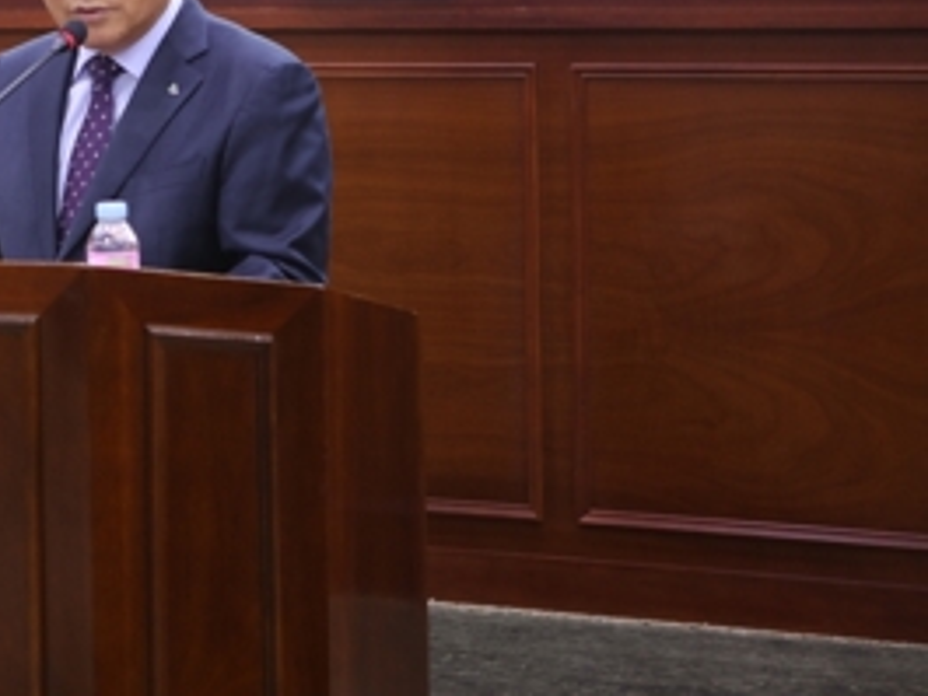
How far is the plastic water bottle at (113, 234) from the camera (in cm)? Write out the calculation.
Edges: (113, 200), (113, 266)
Physical span ≈ 7.2 cm
Apparent span = 266 − 200 = 66 px
Focal length ≈ 4770 px
Depth = focal length × physical span / apparent span = 4770 × 7.2 / 66 = 520.4 cm
